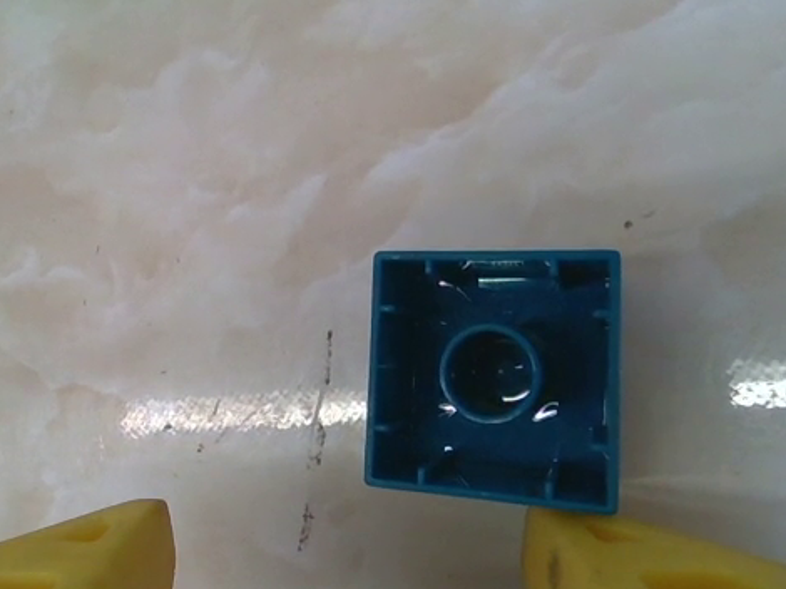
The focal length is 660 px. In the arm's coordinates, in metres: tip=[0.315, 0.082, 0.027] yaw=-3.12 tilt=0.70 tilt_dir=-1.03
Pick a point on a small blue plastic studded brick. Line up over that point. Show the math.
Small blue plastic studded brick: at (447, 410)
Going straight down, the gripper lands at: (389, 511)
Error right in the picture ≈ 0.012 m
Error up in the picture ≈ 0.018 m
Picture right, in the arm's axes = (cos(yaw), sin(yaw)) = (cos(-3.12), sin(-3.12)) = (-1.000, -0.022)
Picture up, in the arm's axes = (-sin(yaw), cos(yaw)) = (0.022, -1.000)
Move = error right * picture right + error up * picture up = 0.012 * (-1.000, -0.022) + 0.018 * (0.022, -1.000) = (-0.012, -0.018) m
Goal = tip + move = (0.315, 0.082) + (-0.012, -0.018) = (0.303, 0.064) m
Distance to move = sqrt((-0.012)^2 + (-0.018)^2) = 0.022 m
Lined up to begin with (within 0.02 m)? 0.022 >= 0.02, so no
